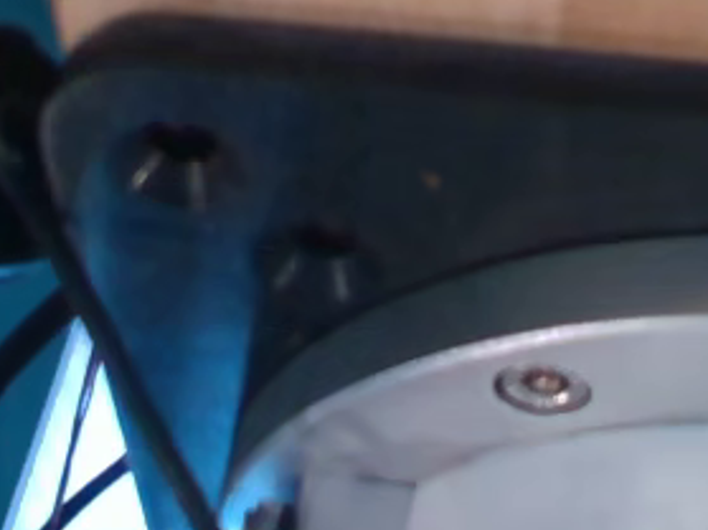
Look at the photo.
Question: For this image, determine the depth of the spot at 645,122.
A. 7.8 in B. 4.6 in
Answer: B

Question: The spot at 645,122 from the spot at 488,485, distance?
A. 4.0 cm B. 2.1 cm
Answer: A

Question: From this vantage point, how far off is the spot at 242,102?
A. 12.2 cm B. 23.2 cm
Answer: A

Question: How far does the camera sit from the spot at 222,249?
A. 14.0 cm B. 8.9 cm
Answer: A

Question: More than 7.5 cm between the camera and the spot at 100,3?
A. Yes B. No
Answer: A

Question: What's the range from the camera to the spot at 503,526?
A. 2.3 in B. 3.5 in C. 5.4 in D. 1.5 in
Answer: C

